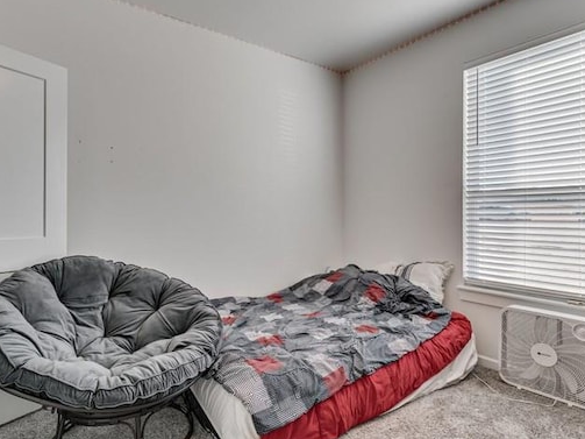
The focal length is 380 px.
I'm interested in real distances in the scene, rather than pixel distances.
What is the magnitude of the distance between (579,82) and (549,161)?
469 mm

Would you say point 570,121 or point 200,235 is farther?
point 200,235

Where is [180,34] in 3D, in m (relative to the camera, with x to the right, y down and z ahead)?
(-0.81, -1.34, 2.71)

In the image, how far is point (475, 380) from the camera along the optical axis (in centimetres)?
245

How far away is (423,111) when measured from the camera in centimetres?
306

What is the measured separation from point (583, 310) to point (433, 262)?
96cm

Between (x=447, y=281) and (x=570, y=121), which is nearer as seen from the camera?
(x=570, y=121)

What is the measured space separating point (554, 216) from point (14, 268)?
120 inches

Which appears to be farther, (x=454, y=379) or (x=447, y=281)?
(x=447, y=281)

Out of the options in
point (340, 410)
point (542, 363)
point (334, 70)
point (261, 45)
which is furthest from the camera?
point (334, 70)

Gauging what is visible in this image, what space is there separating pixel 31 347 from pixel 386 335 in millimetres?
1728

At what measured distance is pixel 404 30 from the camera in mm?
2942

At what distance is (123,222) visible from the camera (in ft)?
8.10

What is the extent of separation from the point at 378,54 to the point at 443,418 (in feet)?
9.31

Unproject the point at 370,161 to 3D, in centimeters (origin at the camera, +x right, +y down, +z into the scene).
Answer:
(72, -54, 352)

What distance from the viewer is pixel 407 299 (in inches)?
107

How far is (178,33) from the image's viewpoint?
2.70m

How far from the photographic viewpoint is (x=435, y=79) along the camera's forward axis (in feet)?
9.74

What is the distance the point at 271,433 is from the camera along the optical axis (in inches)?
61.6

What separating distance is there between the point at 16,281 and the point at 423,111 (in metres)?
2.91

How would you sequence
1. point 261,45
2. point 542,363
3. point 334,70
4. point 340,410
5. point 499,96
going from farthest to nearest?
point 334,70 → point 261,45 → point 499,96 → point 542,363 → point 340,410

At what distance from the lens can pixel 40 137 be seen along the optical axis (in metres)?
2.00

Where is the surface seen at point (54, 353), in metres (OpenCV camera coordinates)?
(-0.95, 0.53, 1.50)
